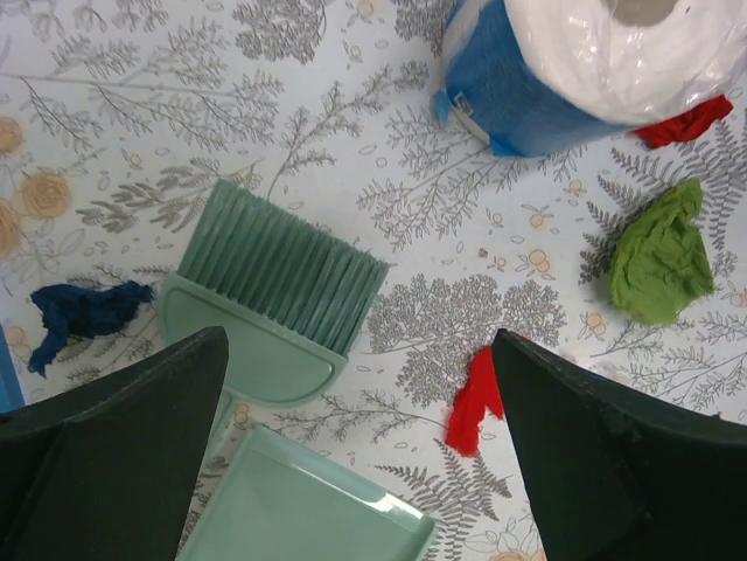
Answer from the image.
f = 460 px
Query: Find the distance between the green hand brush and the camera. Roughly is fine. Reply in plain English.
Result: Estimated at 29 centimetres.
Query: Do we move right or left to line up with the dark blue scrap at (74, 310)? Reply in plain English.
Result: Should be left.
Query: How far must the jaws travel forward to reach the level of the dark blue scrap at (74, 310)? Roughly is fine. Reply in plain English.
Result: 7 centimetres from the fingertips.
Query: Report the distance the green scrap at (662, 274) lies ahead of the fingertips along the gripper's heading. Roughly is fine. Reply in plain English.
Result: Estimated 11 centimetres.
Query: What's the lateral misalignment of the green hand brush relative to the jaws? Roughly is fine. Reply in plain English.
Result: 4 centimetres left or so.
Query: Estimate the left/right move needed to align the gripper with the green scrap at (662, 274). Roughly is fine. Reply in plain English.
Result: Should be 20 centimetres right.
